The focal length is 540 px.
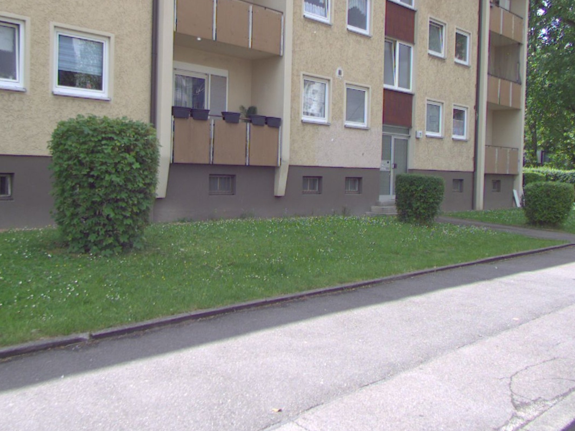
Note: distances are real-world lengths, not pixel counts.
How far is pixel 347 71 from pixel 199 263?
1040cm

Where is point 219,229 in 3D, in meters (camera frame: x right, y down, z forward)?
(-1.26, 0.25, 9.84)

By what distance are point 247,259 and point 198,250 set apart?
77 centimetres

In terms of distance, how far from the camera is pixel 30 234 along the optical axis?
7.87 metres

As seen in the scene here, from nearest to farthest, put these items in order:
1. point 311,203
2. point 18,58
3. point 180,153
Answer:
1. point 18,58
2. point 180,153
3. point 311,203

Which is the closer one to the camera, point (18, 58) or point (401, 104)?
point (18, 58)

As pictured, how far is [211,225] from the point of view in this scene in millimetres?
10310

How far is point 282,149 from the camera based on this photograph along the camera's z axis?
1384 centimetres

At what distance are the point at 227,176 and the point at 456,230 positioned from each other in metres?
5.38

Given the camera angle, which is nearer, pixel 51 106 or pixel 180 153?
pixel 51 106

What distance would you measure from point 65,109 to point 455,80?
1513 centimetres

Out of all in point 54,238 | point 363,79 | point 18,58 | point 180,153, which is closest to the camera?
point 54,238

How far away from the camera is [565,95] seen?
29.4m

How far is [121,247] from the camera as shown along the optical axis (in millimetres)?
7315

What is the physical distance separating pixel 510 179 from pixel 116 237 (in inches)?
823

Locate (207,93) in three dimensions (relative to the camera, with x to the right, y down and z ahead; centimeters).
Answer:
(-204, -301, 1345)

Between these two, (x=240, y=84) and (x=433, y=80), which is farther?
(x=433, y=80)

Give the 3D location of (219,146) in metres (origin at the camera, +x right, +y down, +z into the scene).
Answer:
(-1.58, -1.54, 12.31)

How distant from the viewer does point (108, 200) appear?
22.9 ft

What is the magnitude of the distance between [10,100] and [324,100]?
9.09 m

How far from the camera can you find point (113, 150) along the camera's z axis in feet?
22.5

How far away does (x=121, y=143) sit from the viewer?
7.28m

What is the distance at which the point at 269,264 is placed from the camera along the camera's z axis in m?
7.43
